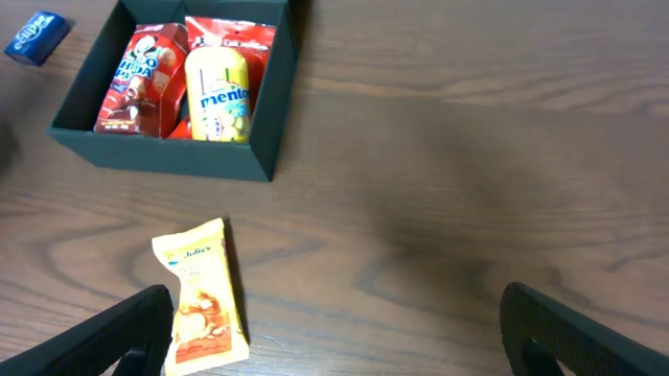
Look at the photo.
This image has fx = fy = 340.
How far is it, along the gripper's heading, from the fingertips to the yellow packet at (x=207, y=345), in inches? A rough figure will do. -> 5 in forward.
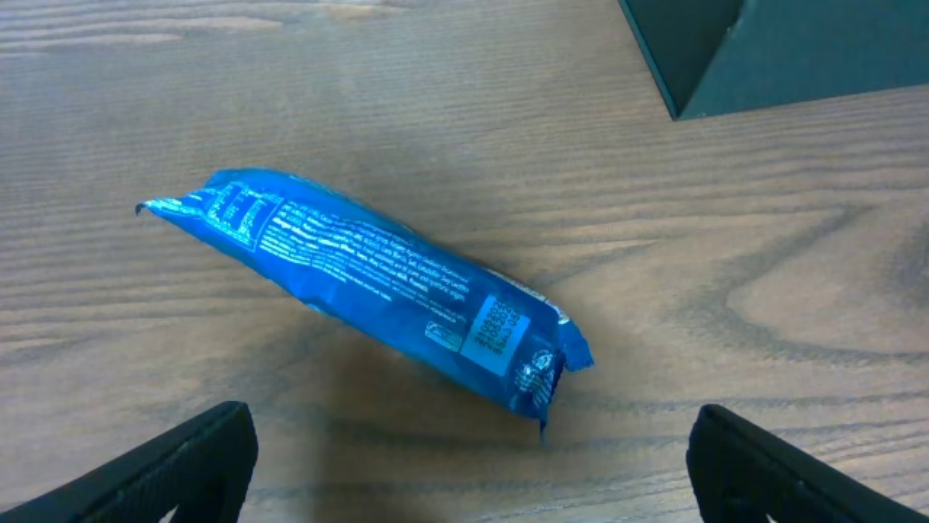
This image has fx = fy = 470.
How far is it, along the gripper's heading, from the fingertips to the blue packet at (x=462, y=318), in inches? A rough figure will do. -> 3 in forward.
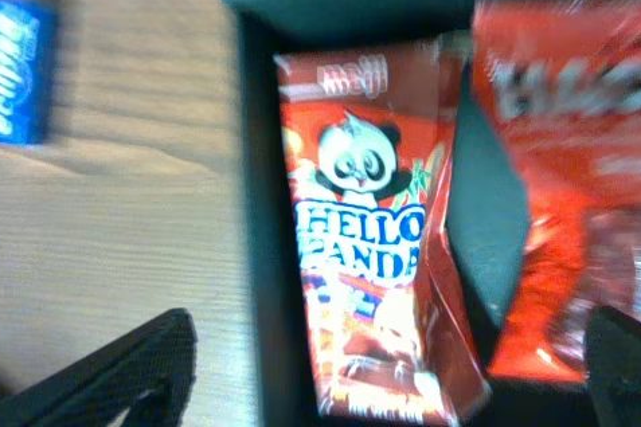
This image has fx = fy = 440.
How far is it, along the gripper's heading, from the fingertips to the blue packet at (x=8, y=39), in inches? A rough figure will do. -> 6 in forward.
